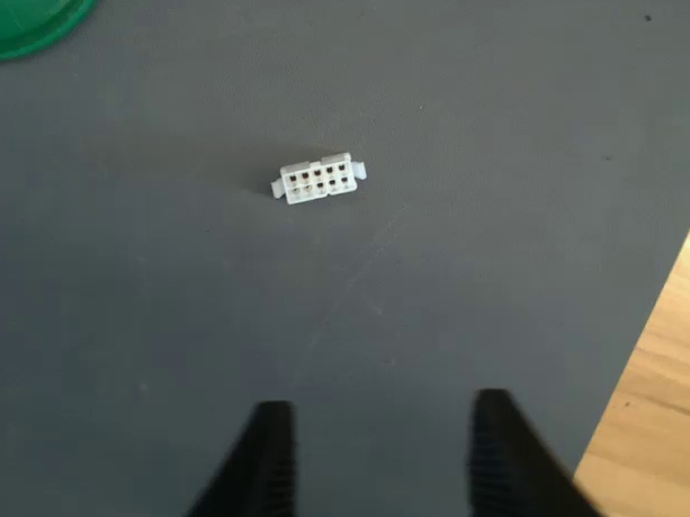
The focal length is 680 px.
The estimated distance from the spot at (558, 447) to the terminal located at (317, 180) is 14.2 centimeters.
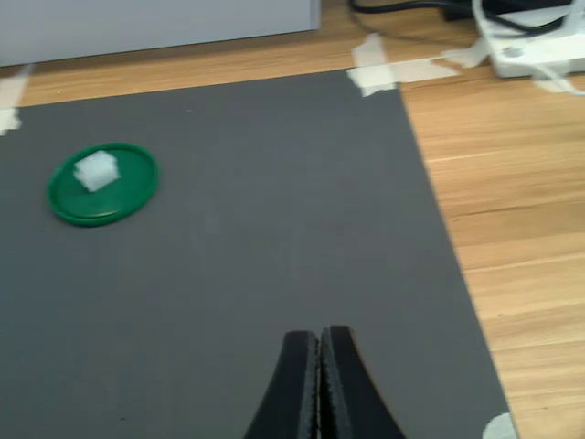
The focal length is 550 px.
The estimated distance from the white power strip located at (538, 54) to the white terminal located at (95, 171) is 40.2 centimeters.
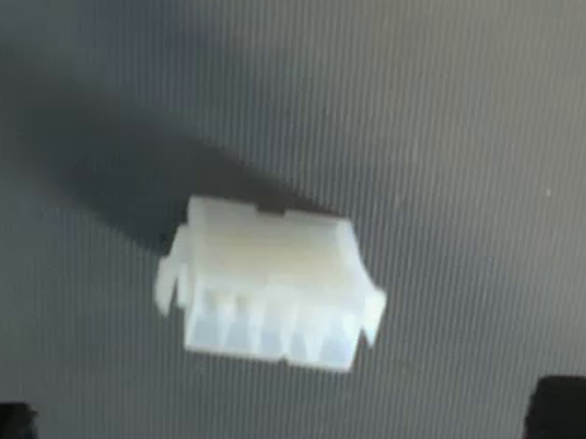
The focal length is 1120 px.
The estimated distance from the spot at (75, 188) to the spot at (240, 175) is 2.4 centimeters.
